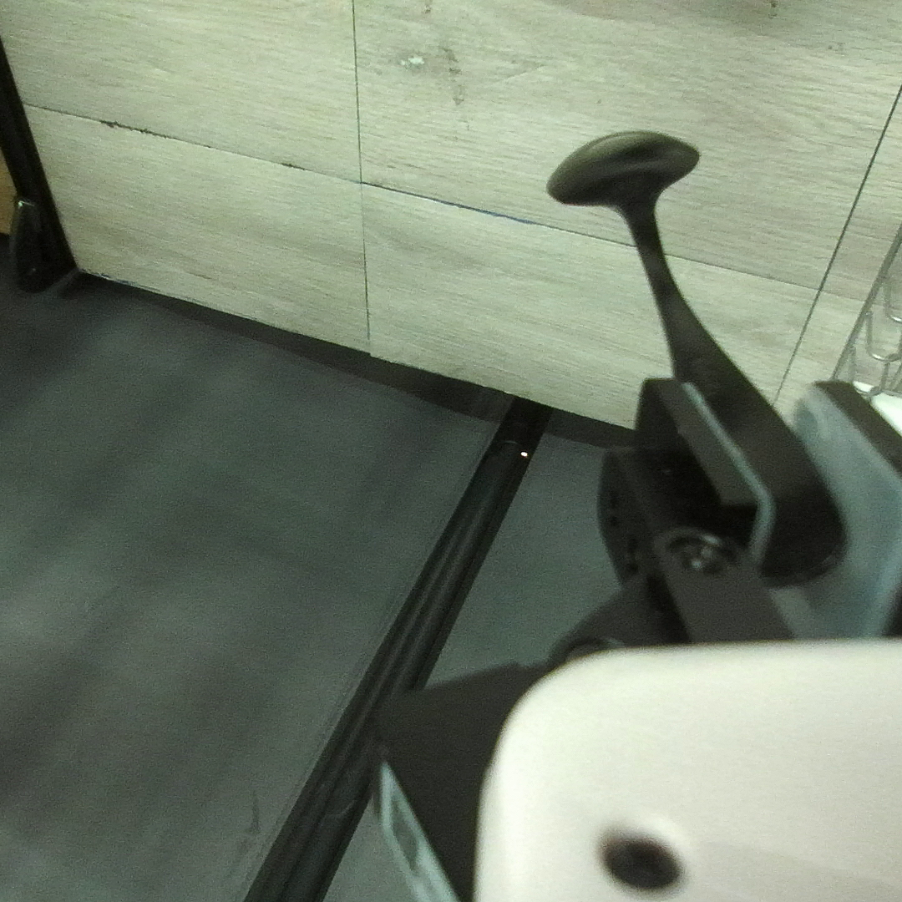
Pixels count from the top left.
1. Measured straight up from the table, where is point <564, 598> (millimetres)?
119
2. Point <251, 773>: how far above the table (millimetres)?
327
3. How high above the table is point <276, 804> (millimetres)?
338
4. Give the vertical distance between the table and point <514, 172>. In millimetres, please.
0
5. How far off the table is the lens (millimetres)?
504
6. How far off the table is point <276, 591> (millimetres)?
198
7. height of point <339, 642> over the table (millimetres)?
215
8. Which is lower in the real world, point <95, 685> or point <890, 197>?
point <890, 197>
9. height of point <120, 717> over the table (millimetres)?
331
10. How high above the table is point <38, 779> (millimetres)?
388
